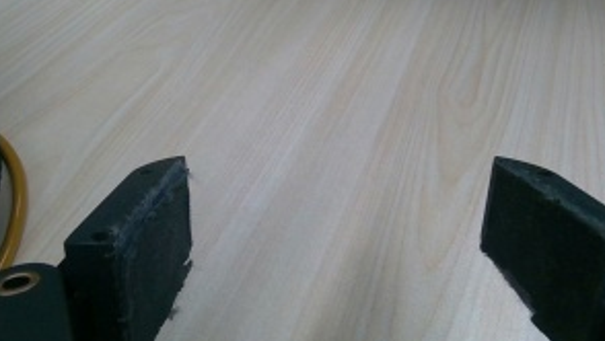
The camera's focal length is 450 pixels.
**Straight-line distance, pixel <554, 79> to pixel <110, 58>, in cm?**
around 24.5 centimetres

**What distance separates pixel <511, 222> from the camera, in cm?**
around 9.4 centimetres

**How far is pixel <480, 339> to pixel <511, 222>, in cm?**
around 8.0 centimetres

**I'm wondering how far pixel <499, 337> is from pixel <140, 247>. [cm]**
around 13.4 centimetres

